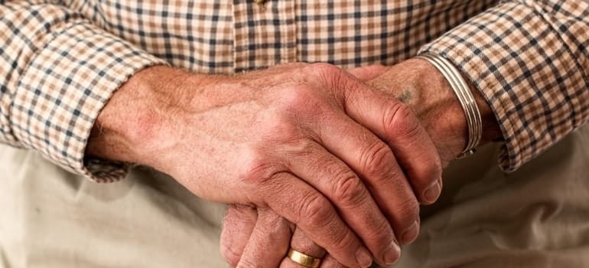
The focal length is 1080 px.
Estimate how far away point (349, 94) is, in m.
0.687
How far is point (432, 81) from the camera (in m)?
0.716
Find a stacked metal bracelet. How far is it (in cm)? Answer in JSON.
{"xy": [462, 99], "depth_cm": 71.0}
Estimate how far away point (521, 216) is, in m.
0.755
